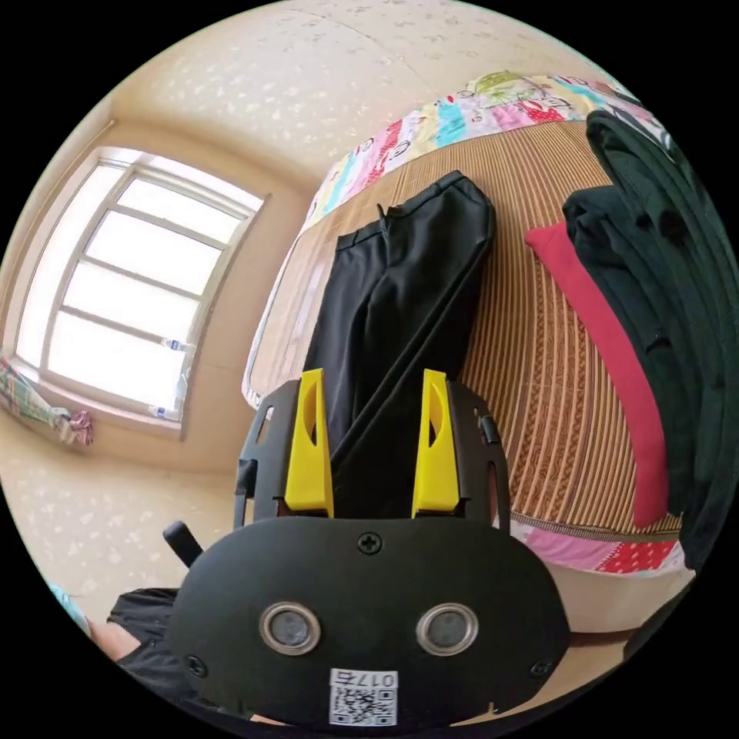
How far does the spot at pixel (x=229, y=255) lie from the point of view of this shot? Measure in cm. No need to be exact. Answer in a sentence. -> From the viewpoint of this photo, the spot at pixel (x=229, y=255) is 121 centimeters away.
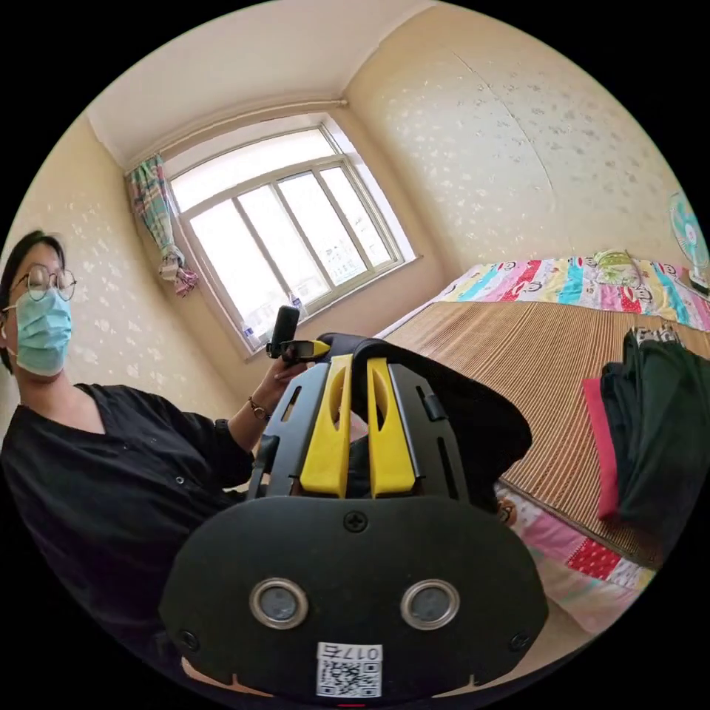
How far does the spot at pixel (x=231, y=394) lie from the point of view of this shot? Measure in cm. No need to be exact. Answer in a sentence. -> From the viewpoint of this photo, the spot at pixel (x=231, y=394) is 148 centimeters away.
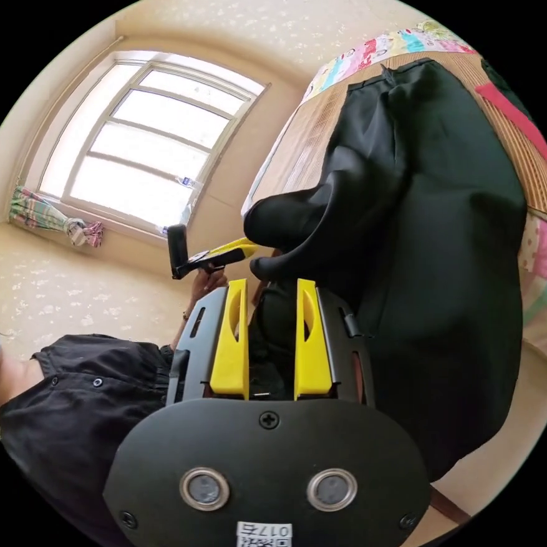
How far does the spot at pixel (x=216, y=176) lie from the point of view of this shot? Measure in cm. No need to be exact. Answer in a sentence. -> From the viewpoint of this photo, the spot at pixel (x=216, y=176) is 130 centimeters away.
